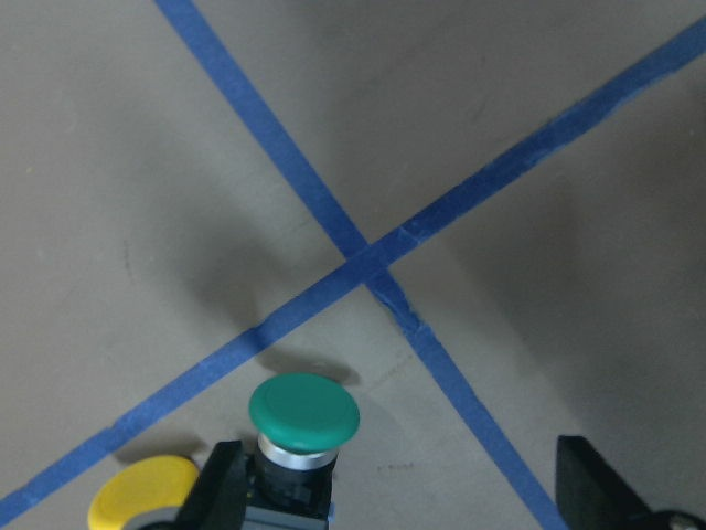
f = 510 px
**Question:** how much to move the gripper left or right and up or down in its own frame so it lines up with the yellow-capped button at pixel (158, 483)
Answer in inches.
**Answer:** In the gripper's frame, pointing the fingers straight at the yellow-capped button at pixel (158, 483) calls for a shift of 3.3 inches to the left and 0.9 inches down.

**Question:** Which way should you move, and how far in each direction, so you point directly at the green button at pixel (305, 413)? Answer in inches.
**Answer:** 1.2 inches to the left and 0.3 inches up, then it's aligned.

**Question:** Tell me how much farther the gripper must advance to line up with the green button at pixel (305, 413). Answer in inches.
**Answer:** Close to 0.5 inches.

